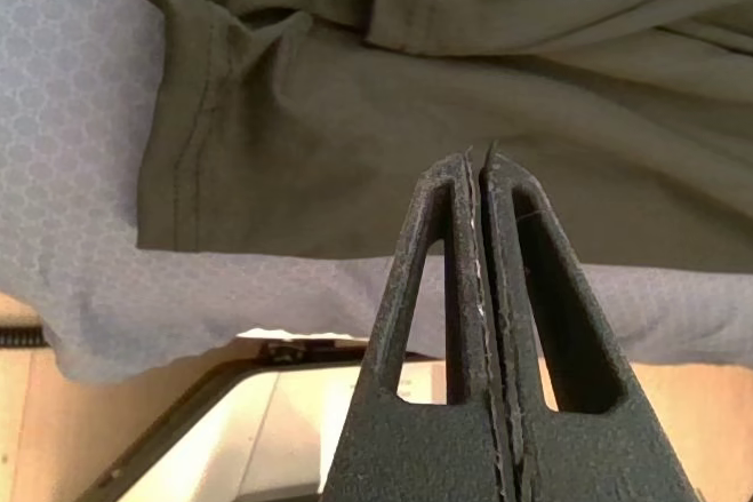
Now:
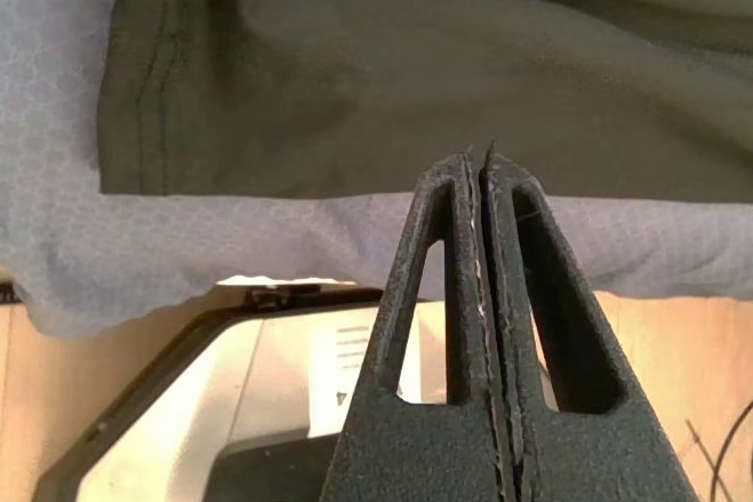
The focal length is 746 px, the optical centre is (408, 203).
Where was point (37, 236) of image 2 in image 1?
[74, 285]
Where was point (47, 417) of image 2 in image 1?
[61, 463]
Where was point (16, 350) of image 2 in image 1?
[34, 394]
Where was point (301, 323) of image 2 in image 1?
[314, 376]
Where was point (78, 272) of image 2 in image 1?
[109, 321]
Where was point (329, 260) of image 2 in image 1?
[346, 317]
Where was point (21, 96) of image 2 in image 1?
[71, 157]
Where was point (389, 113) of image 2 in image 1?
[407, 182]
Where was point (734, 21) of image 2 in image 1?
[738, 101]
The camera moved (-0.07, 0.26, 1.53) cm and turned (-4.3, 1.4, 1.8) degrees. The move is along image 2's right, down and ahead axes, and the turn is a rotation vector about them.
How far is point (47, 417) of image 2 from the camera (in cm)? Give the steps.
In image 1: (61, 463)
Lens distortion: small
Without the rotation = (61, 463) rotated by (4.3, -1.4, -1.8) degrees = (54, 415)
Parallax in x = 54 - 47 = 7 px, too small to triangulate
Estimated depth ≈ 70.3 cm
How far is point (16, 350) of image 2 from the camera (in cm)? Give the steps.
In image 1: (34, 394)
Lens distortion: small
Without the rotation = (34, 394) rotated by (4.3, -1.4, -1.8) degrees = (23, 349)
Parallax in x = 23 - 16 = 7 px, too small to triangulate
Estimated depth ≈ 69.0 cm
